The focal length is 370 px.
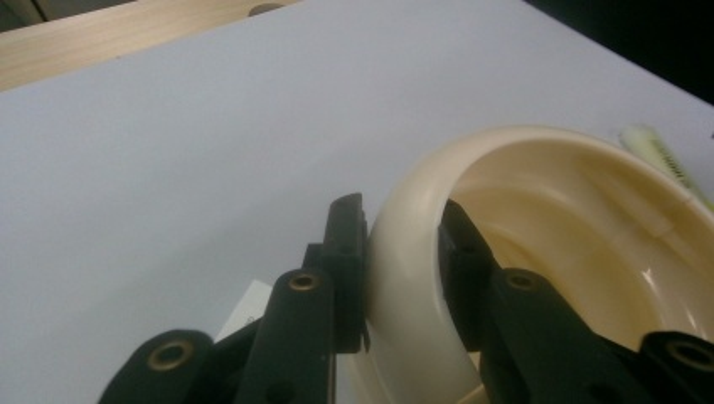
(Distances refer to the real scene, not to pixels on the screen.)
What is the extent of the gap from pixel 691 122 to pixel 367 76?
0.30 m

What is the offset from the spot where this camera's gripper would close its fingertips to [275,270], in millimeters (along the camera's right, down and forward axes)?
(-54, 29, 83)

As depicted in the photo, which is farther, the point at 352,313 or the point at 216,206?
the point at 216,206

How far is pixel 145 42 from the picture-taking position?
0.32 m

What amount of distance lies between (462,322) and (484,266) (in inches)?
0.52

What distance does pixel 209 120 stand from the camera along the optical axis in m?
0.25

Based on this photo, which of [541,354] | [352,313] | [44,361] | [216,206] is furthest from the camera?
[216,206]

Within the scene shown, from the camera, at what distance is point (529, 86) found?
0.33 m

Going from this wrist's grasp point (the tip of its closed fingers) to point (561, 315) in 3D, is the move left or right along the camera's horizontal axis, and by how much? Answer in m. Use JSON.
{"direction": "right", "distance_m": 0.024}

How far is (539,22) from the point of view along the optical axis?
1.303 feet

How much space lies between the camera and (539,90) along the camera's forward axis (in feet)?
1.07

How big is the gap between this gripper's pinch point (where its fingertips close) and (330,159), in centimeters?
13.9

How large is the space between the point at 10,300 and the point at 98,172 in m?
0.08

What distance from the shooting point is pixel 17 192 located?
19.8 centimetres

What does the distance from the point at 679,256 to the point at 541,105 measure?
214mm

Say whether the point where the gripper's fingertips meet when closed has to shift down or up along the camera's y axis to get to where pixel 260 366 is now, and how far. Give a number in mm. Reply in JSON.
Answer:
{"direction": "down", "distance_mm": 16}

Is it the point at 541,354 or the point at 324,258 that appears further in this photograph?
the point at 324,258

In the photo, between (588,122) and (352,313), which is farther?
(588,122)

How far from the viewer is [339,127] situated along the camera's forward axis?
0.26m

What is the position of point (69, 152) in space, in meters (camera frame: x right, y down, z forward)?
(-0.172, -0.030, 0.217)

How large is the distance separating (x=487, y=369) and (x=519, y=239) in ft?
0.37

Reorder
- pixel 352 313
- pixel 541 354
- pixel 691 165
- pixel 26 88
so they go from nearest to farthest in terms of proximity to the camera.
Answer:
1. pixel 541 354
2. pixel 352 313
3. pixel 26 88
4. pixel 691 165

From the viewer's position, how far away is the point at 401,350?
0.07 m

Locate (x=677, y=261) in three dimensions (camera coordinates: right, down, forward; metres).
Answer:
(0.118, 0.022, 0.133)

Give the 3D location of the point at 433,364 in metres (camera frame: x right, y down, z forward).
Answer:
(0.014, 0.031, 0.069)

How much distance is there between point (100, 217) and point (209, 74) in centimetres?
13.2

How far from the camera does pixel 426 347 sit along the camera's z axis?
0.231 ft
